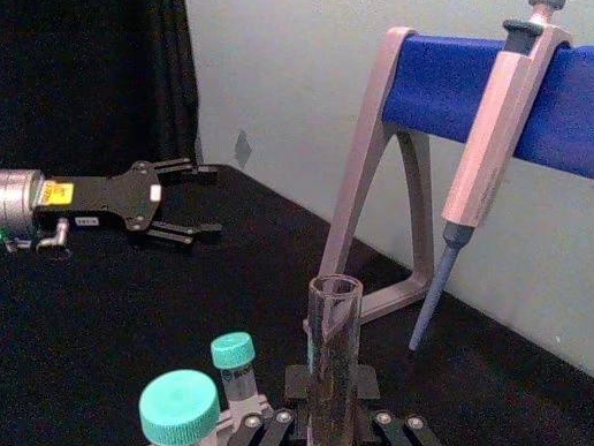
the test tube @ [335, 350] depth value ... 13.5 cm
the surface at [551, 187] depth estimate ... 38.5 cm
the surface at [355, 256] distance from viewpoint ... 57.5 cm
